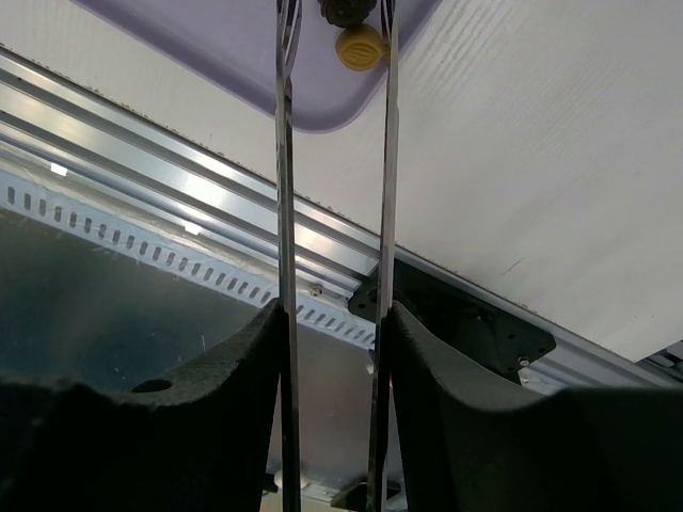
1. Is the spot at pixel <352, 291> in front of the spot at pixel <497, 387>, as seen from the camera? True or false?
false
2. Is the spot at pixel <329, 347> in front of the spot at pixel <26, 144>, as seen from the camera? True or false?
false
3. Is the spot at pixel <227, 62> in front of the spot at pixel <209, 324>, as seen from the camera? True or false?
true
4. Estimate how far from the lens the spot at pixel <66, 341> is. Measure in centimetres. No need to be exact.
44
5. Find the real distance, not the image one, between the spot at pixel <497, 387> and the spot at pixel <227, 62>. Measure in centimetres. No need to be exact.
23
